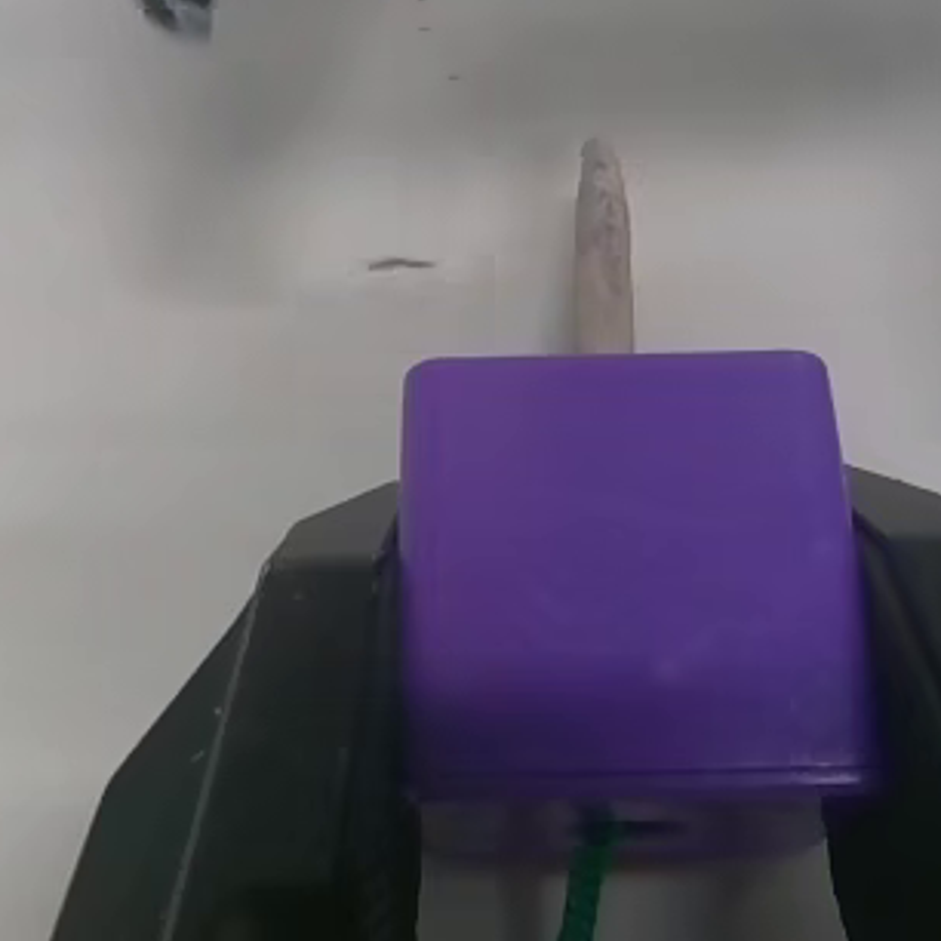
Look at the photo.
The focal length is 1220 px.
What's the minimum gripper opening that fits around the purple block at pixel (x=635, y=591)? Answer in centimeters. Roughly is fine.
3 centimeters
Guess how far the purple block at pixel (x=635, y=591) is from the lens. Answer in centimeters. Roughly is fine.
7 centimeters
